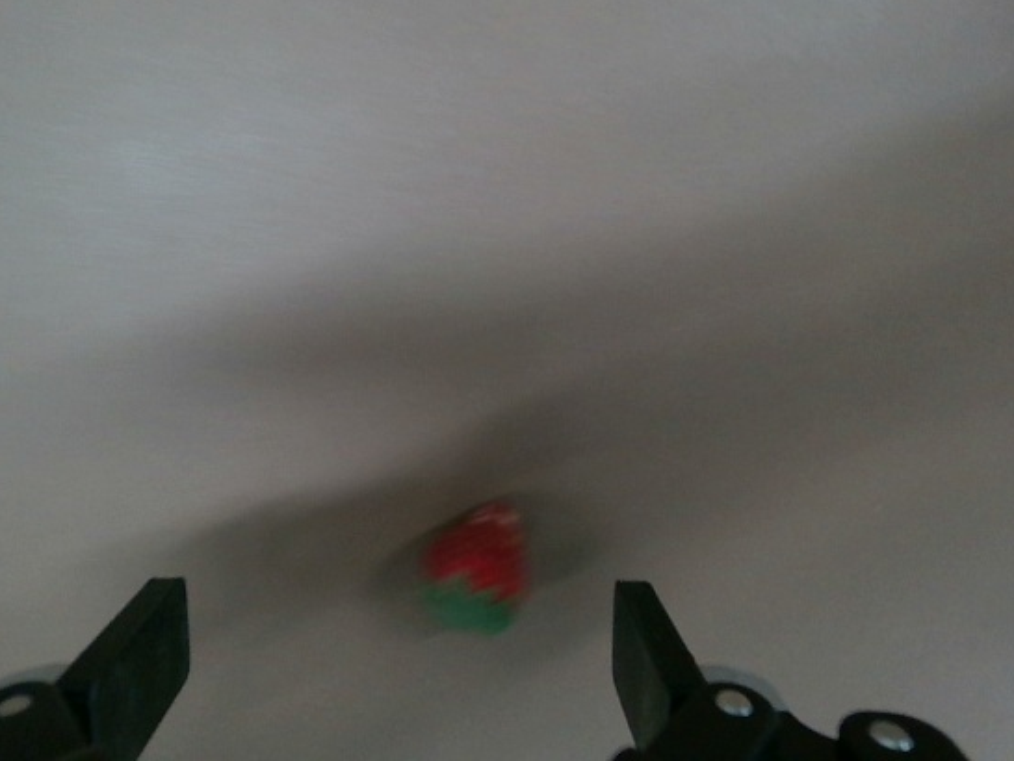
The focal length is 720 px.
- Looking at the picture, what's the actual width of the green cap at [478, 568]? Tell me briefly.
- Close to 3.2 cm.
- Where along the depth axis is the green cap at [478, 568], counting from the camera? Tell me briefly.
- Depth: 20.1 cm.
